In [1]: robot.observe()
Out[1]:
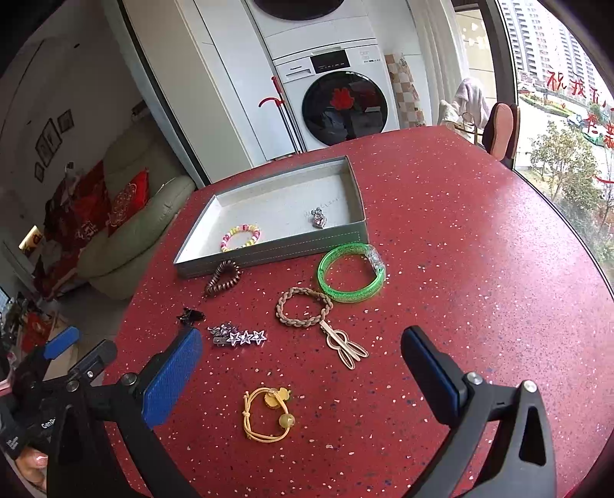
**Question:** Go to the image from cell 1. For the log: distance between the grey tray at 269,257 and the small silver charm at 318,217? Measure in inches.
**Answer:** Roughly 3.5 inches.

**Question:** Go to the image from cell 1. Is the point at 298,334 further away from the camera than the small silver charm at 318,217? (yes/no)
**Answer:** No.

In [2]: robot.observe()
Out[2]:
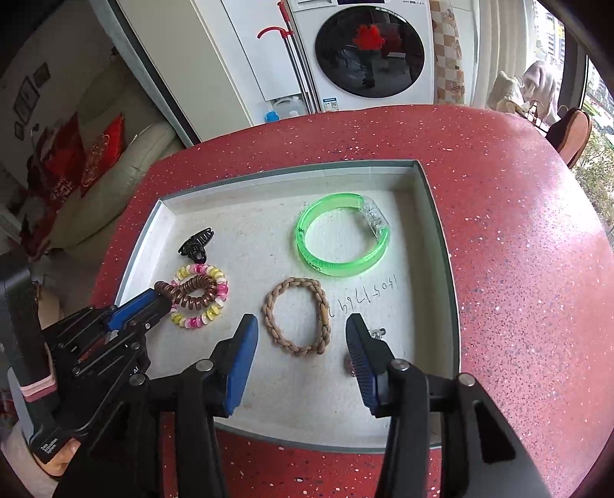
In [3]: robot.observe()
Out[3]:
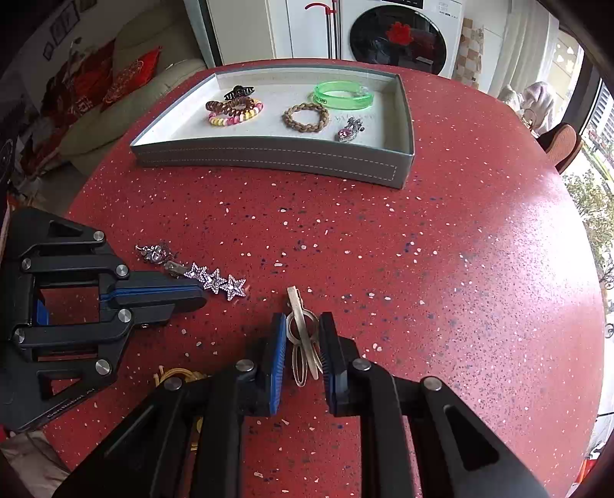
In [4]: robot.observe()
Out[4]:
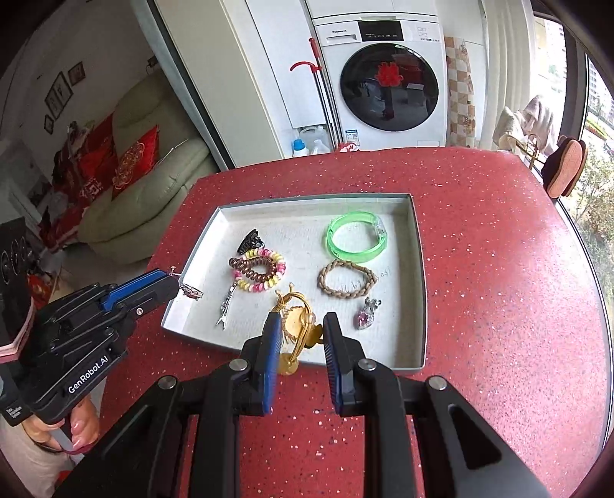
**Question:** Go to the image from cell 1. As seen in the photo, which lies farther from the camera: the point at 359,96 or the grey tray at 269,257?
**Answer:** The point at 359,96.

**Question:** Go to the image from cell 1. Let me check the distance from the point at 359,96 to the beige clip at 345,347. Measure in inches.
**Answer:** Roughly 53.2 inches.

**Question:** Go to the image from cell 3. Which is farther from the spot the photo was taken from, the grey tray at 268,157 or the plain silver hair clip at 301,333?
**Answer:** The grey tray.

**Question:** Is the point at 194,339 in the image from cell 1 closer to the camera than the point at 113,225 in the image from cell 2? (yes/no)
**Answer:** Yes.

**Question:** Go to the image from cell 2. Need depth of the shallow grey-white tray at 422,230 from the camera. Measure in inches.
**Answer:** Roughly 6.7 inches.

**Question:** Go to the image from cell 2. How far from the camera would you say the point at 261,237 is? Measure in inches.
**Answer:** Roughly 8.5 inches.

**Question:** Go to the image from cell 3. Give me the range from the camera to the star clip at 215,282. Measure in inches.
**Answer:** Roughly 5.9 inches.

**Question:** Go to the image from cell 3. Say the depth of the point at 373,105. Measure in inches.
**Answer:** Roughly 9.2 inches.

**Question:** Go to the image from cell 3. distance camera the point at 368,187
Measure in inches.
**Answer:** Roughly 7.0 inches.

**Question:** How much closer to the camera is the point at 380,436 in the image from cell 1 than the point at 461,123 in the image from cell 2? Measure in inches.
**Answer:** 3.8 inches.

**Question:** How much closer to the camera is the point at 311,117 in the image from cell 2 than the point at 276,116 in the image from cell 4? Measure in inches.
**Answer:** 25.7 inches.

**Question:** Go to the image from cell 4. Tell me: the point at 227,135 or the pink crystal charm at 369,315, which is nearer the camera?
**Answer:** The pink crystal charm at 369,315.

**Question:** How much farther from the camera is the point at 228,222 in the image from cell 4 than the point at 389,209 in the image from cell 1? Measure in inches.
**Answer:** 2.6 inches.

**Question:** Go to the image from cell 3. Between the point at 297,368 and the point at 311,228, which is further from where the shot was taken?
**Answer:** The point at 311,228.

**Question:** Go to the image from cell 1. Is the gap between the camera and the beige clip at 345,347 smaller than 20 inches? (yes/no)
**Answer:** Yes.

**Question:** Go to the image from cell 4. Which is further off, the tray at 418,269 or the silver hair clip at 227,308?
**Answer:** The silver hair clip.

